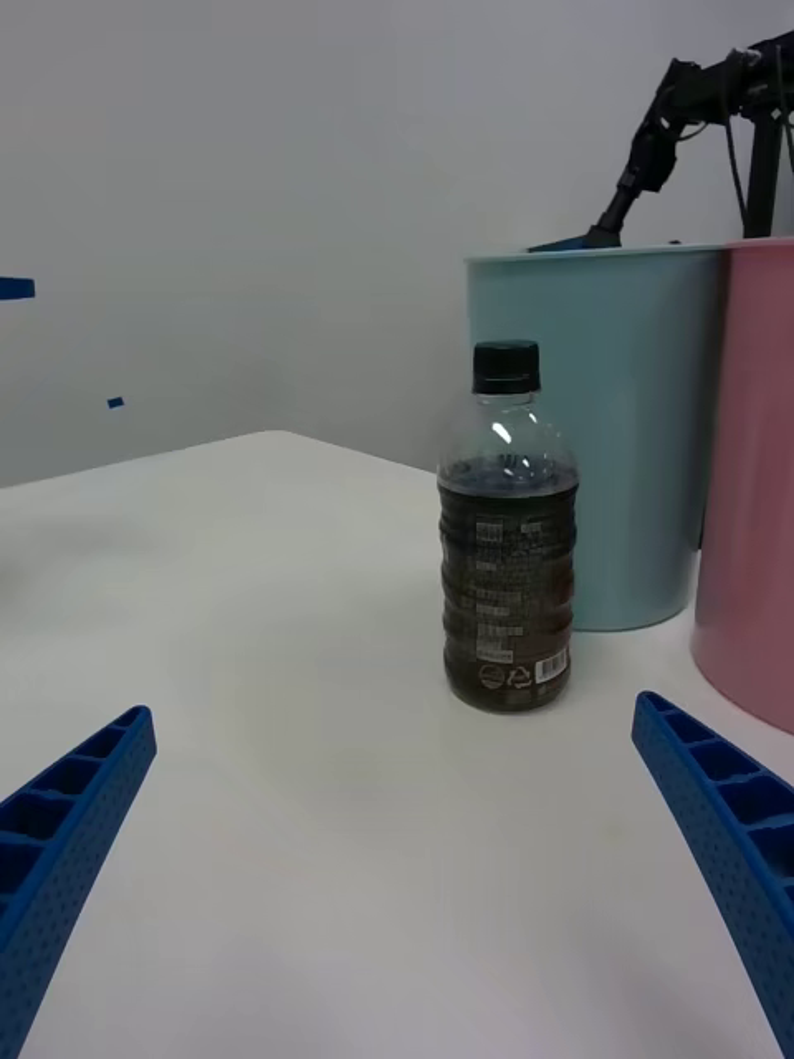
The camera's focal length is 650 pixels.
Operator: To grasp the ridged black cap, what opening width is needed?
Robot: Approx. 29 millimeters
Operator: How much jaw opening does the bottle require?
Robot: Approx. 64 millimeters
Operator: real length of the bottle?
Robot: Approx. 180 millimeters
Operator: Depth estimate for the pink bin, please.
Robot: Approx. 314 millimeters
